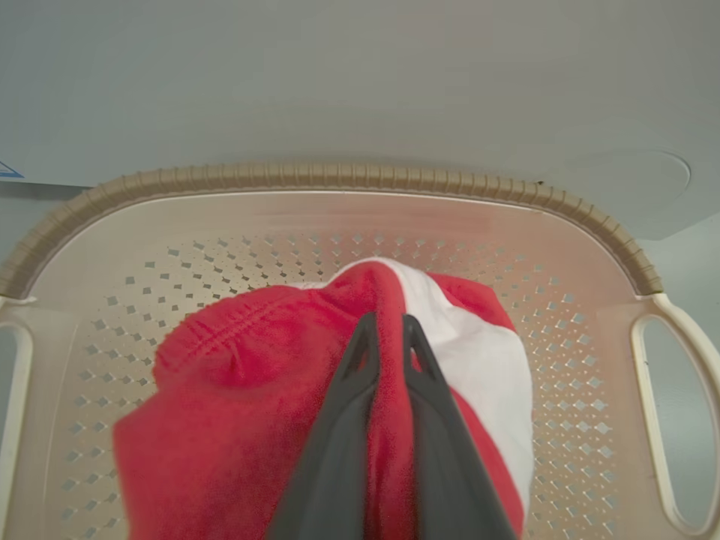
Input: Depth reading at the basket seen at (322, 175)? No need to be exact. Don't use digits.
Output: seven inches
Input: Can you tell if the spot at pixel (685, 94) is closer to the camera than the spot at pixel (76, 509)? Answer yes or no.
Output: yes
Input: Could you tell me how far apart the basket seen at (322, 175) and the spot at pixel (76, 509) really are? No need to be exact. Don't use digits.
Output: seven inches
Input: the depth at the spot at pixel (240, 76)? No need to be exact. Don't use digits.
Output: seven inches
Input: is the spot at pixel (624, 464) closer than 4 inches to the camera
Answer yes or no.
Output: no
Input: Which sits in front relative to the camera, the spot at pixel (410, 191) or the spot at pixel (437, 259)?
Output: the spot at pixel (410, 191)
